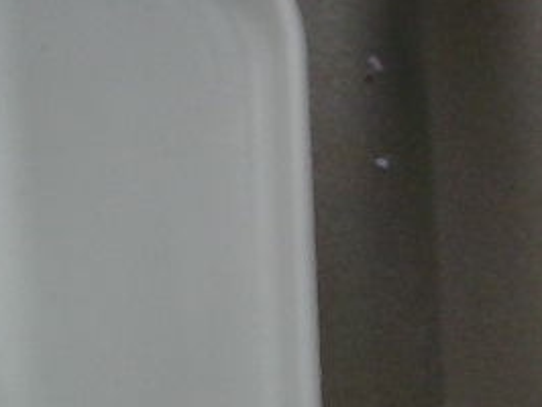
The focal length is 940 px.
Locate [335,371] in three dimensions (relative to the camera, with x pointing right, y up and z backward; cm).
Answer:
(1.1, -2.8, -15.8)

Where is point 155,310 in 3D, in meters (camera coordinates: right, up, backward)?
(-0.020, -0.018, -0.159)

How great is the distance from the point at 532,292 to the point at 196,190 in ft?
0.20

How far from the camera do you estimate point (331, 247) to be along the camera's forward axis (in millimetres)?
161

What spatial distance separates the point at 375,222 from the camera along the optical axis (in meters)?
0.16

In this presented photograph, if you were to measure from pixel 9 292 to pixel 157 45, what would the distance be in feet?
0.16

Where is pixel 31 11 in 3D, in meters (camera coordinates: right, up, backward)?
(-0.042, 0.034, -0.167)

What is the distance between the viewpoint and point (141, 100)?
0.16m

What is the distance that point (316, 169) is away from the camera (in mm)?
163

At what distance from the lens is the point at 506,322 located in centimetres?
15.9

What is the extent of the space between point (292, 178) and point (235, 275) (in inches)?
0.75

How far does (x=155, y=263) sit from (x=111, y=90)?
0.102 ft

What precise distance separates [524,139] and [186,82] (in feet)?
0.19

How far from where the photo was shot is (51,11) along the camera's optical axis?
6.56 inches

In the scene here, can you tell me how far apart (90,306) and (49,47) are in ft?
0.15

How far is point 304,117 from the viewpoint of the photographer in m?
0.16

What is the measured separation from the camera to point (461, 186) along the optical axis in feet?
0.53

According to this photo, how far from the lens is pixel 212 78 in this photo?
16.4 cm
